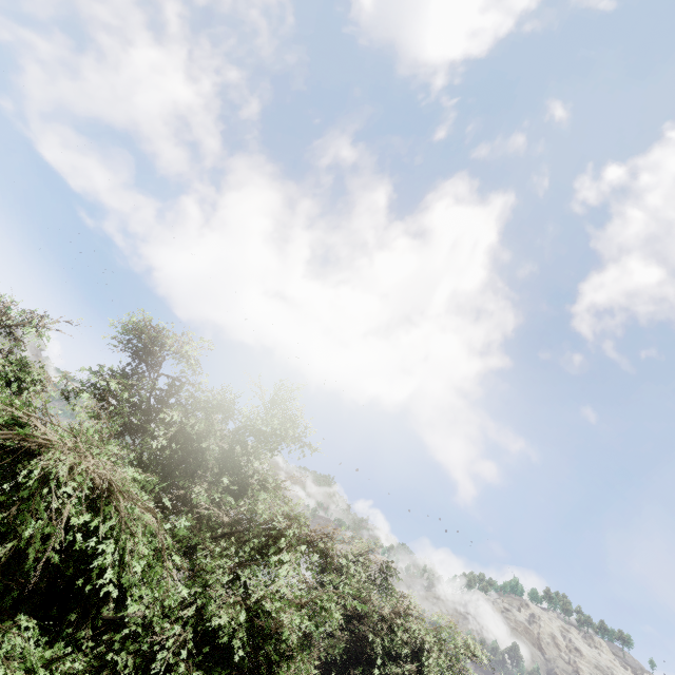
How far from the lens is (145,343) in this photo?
16.4 feet

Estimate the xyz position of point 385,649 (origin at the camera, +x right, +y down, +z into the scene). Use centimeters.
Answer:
(121, 786, 852)

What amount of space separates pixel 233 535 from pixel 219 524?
10.2 inches

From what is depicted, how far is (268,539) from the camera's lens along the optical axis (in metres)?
4.70

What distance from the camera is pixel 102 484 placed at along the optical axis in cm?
254

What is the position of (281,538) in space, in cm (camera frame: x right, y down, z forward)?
(-74, 265, 445)

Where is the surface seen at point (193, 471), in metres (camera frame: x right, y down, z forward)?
(-2.27, 2.12, 5.33)

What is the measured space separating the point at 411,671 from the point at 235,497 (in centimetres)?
642

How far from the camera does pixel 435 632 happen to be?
8836mm

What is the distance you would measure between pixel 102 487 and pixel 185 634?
2008 mm

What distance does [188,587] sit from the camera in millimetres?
3824

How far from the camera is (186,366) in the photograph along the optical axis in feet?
15.5

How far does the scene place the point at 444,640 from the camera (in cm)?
830

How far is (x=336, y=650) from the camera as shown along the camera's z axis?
799 cm

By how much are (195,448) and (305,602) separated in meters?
2.51

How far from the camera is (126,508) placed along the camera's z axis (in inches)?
92.6
